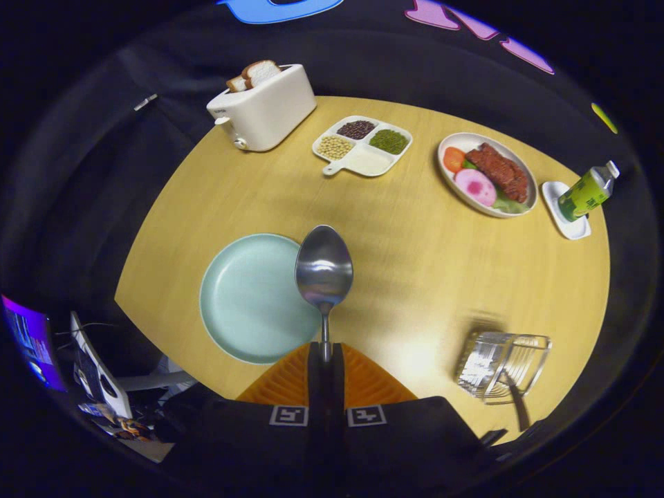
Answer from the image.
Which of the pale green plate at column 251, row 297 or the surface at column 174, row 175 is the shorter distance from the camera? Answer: the pale green plate at column 251, row 297
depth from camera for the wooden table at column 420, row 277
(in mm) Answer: roughly 287 mm
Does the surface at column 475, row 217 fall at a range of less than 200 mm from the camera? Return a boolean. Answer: false
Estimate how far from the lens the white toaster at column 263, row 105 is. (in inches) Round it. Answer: roughly 12 in
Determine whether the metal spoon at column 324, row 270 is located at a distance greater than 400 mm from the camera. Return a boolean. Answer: false
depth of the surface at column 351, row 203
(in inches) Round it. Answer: roughly 14 in
